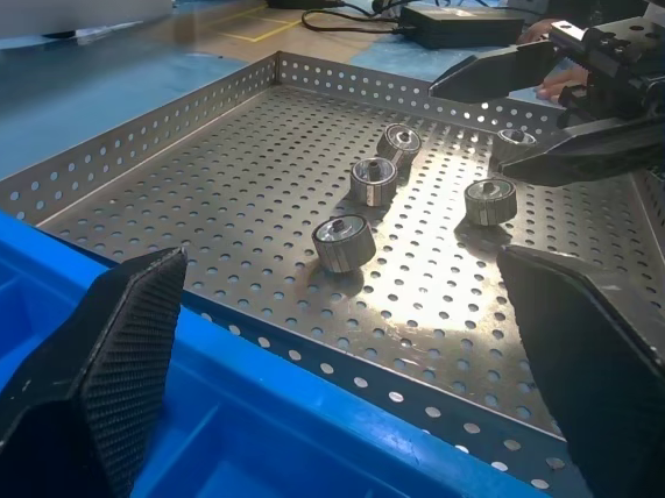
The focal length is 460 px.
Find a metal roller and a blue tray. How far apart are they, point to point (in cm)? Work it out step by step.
Metal roller: at (342, 241), depth ≈ 27.4 cm
Blue tray: at (324, 448), depth ≈ 13.7 cm
Gap across the image ≈ 6.1 cm
Depth gap = 27.4 - 13.7 = 13.7 cm
Straight-line distance = sqrt(gap across the image^2 + depth gap^2) = sqrt(6.1^2 + 13.7^2) = 15.0 cm
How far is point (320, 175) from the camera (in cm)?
38.9
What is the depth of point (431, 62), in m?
0.684
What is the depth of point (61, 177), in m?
0.316
